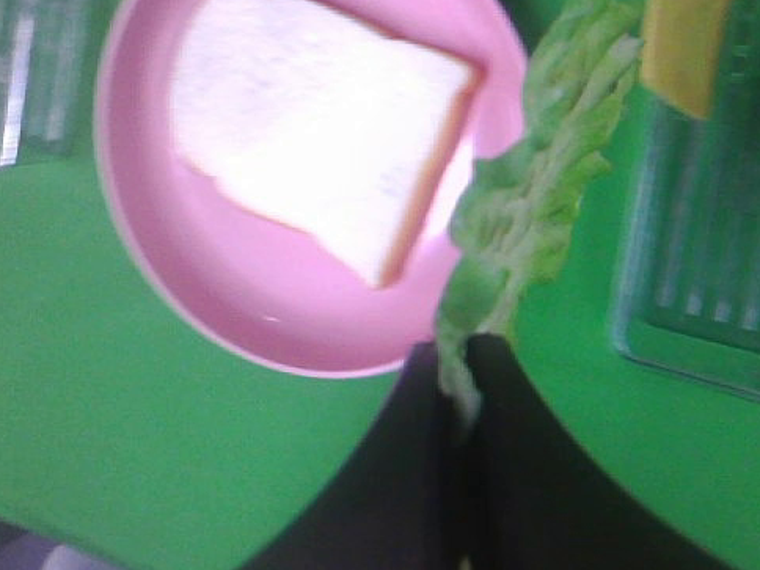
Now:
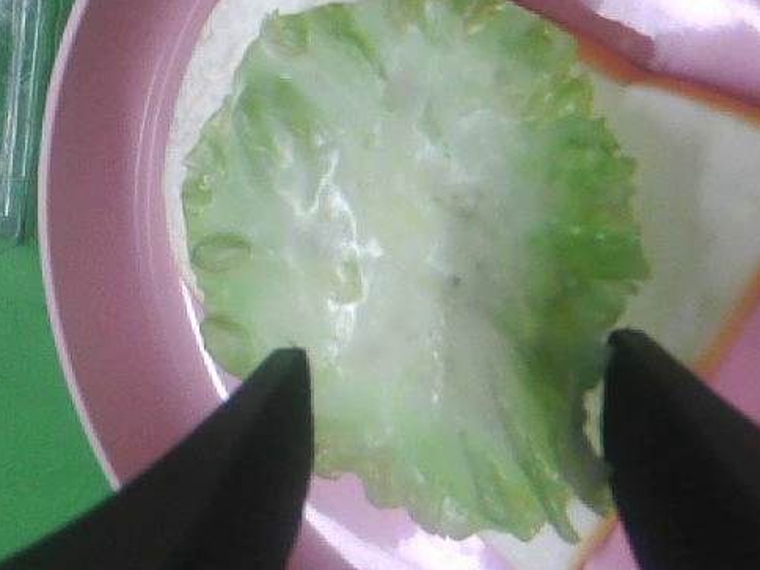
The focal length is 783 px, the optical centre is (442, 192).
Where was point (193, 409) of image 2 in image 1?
[173, 232]
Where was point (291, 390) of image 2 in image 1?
on the gripper
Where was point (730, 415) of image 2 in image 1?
on the gripper
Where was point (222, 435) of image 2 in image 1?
on the gripper
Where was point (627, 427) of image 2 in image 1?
on the gripper
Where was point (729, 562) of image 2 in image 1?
on the gripper
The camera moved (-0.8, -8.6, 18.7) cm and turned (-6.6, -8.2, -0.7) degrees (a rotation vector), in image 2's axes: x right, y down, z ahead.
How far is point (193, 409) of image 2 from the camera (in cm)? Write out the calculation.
In image 1: (173, 232)
Lens distortion: small
Corrected for the turn = (173, 232) rotated by (6.6, 8.2, 0.7) degrees = (293, 139)
Parallax in y = 139 - 409 = -270 px
Pixels from centre = 139 - 192 = -53 px
Depth = (focal length * move down - pixels from centre * move ahead) / parallax = (783 * (-8.6) - (-53) * 18.7) / (-270) = (-6733.8 - (-991.1)) / (-270) = -5742.7 / (-270) = 21.3 cm
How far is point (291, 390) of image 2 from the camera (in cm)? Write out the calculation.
In image 1: it moves with the camera, so can't triangulate
Estimated depth: about 10.6 cm
